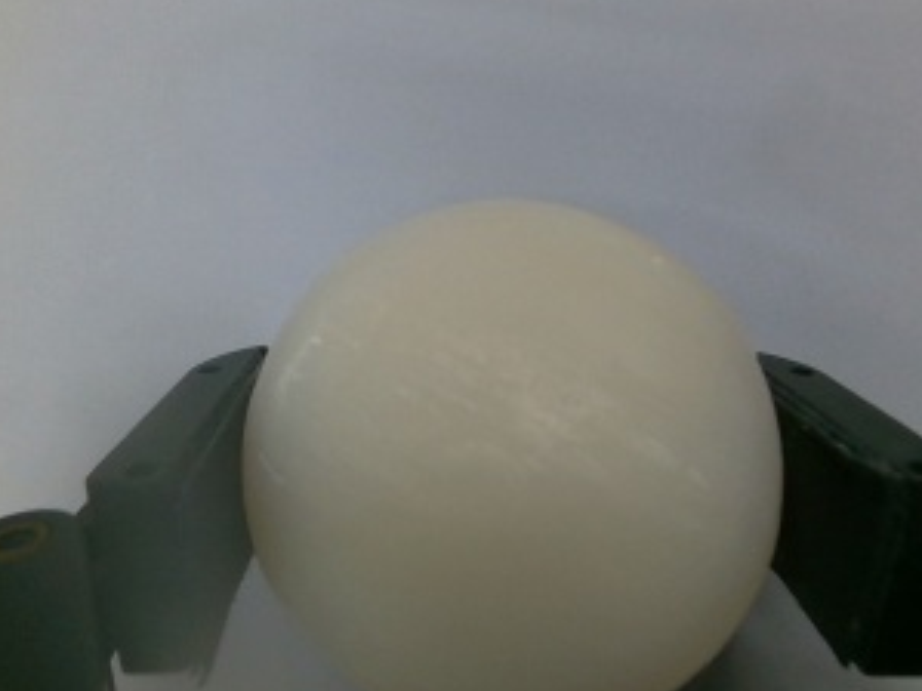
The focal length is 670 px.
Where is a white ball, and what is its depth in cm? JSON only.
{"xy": [516, 455], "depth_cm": 6.4}
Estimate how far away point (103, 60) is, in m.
0.14
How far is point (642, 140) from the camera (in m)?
0.13
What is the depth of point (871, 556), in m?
0.07
